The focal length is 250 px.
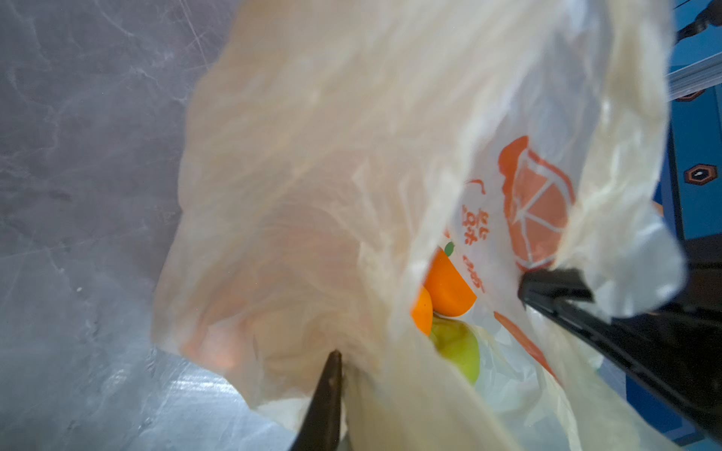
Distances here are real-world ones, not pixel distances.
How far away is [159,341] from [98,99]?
0.183 m

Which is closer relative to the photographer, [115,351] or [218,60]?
[115,351]

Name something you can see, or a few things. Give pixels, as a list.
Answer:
- green fruit (459, 350)

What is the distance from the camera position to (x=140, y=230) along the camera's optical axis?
20.0cm

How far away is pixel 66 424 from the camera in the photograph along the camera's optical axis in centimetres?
17.1

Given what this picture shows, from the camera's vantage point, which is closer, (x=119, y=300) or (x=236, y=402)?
(x=119, y=300)

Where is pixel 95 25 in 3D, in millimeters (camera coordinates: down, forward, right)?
(-147, 201, -205)

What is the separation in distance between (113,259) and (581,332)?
0.952 ft

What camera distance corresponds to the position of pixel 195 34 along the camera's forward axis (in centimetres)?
23.2

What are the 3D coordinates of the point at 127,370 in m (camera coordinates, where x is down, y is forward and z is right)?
(0.104, 0.187, -0.167)

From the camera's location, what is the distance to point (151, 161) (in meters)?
0.208

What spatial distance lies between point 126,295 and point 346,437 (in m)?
0.213

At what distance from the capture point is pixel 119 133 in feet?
0.657

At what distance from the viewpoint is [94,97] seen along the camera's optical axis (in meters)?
0.196

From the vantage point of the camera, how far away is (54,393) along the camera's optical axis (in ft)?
0.558

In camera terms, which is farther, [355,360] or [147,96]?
[147,96]

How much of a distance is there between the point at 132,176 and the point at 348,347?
0.713ft

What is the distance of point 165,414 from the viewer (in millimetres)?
194
